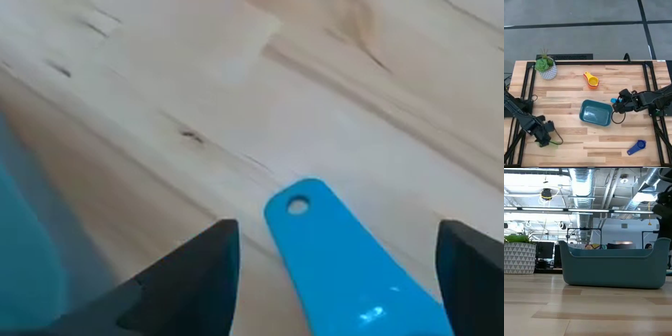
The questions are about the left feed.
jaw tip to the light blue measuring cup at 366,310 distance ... 6.8 cm
